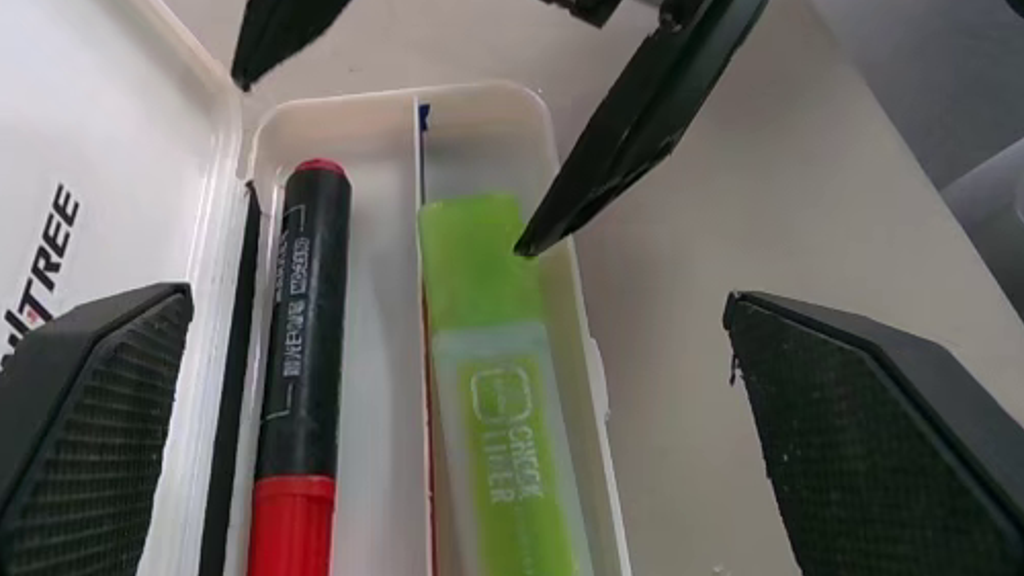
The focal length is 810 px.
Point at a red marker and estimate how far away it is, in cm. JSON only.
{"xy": [295, 423], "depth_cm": 18.1}
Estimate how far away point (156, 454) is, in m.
0.09
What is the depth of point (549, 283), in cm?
19.7
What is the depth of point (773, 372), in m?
0.09
